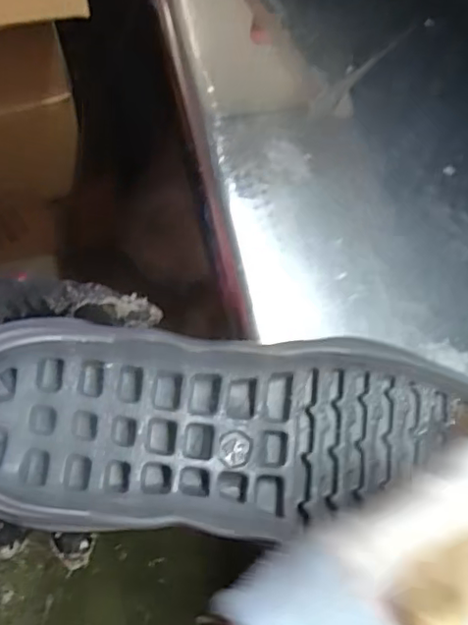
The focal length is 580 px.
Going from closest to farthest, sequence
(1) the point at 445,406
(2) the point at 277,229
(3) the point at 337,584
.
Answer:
(3) the point at 337,584
(1) the point at 445,406
(2) the point at 277,229

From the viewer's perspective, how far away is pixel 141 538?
41.0cm

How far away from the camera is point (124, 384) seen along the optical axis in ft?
0.977

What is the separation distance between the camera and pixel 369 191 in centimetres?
36.7

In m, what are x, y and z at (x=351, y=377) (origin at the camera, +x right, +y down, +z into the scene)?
(0.062, 0.036, 0.317)

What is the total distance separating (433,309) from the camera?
0.353 metres

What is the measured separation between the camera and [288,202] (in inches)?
14.22

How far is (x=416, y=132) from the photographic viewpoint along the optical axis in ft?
1.252

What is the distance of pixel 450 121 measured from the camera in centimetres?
39.0

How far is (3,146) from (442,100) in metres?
0.509

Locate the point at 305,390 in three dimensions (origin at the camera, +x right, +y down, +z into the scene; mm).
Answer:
(37, 42, 308)

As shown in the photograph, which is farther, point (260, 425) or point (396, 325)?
point (396, 325)

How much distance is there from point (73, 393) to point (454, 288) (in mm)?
232

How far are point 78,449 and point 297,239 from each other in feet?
0.581

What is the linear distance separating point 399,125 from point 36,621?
40.2 cm

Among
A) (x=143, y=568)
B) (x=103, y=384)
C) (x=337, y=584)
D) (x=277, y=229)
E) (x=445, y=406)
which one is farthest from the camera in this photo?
(x=143, y=568)

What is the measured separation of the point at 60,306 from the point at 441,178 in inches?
9.73

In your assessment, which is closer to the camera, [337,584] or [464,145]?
[337,584]

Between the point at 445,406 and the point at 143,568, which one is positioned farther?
the point at 143,568

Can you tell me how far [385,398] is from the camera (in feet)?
1.049

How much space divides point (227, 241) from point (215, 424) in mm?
109

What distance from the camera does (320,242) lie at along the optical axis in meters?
0.354

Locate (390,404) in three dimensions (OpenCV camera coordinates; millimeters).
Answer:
(84, 50, 319)
